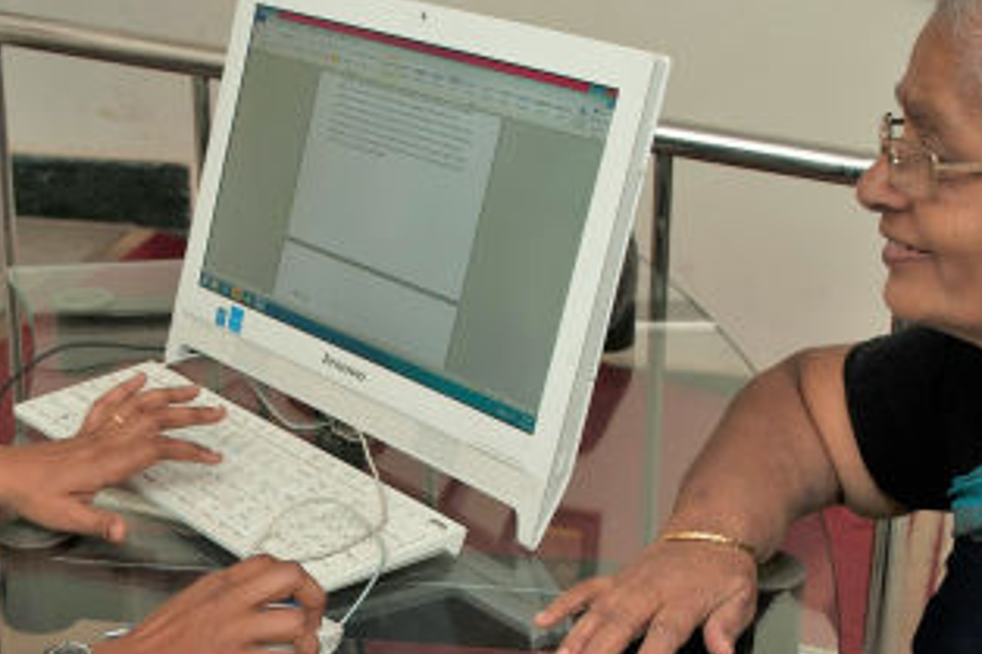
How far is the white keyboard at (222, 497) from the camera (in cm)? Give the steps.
Endpoints: (16, 406), (464, 542)
True size ≈ 41.0 cm
Size in pixels = sqrt((464 - 16)^2 + (542 - 406)^2) = 468 px
Focal length ≈ 1650 px
Distance from the camera = focal length * true size / size in pixels = 1650 * 41.0 / 468 = 144.6 cm
